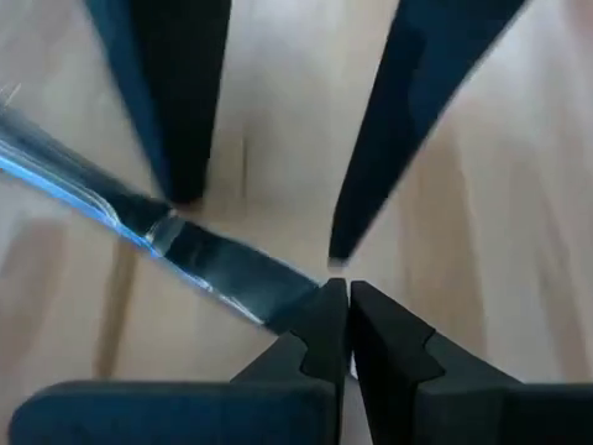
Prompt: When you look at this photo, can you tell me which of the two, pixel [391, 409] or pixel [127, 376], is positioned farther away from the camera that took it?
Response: Pixel [127, 376]

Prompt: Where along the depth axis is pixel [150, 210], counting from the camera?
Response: 10.5 centimeters

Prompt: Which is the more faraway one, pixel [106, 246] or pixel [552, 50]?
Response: Pixel [552, 50]

